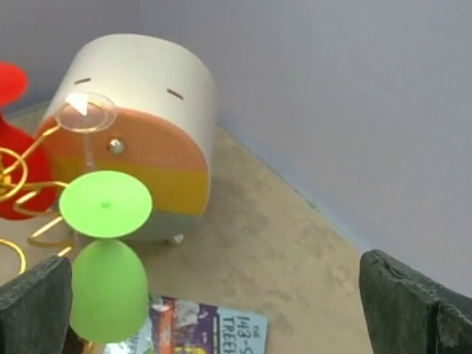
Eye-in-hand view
**Tell me whether the disc located at (103, 203) sits left of the fingers. True or false?**
true

**how far ahead along the gripper direction is the disc located at (103, 203)
(Unit: centimeters) No need to be exact. Digits only.**
19

